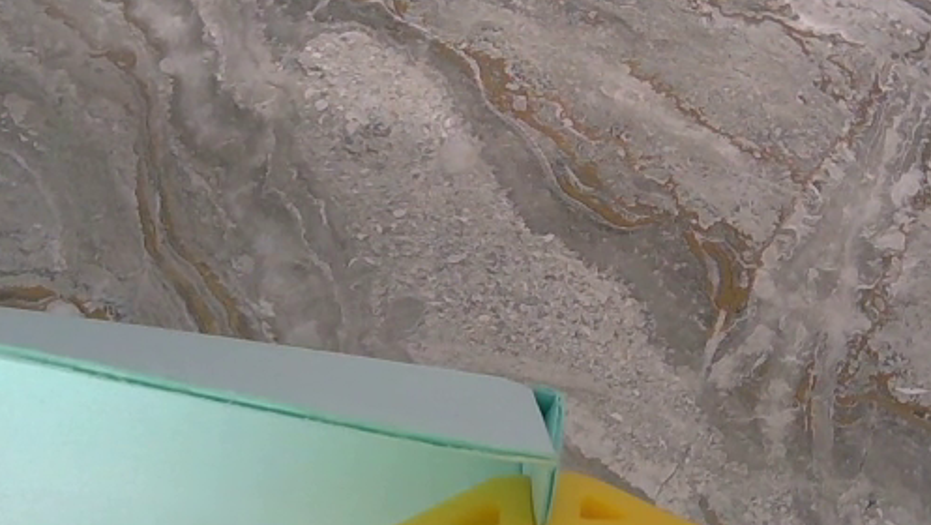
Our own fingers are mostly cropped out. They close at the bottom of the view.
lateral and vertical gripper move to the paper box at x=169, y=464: left 4.8 centimeters; up 0.4 centimeters
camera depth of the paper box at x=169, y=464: 9.6 centimeters
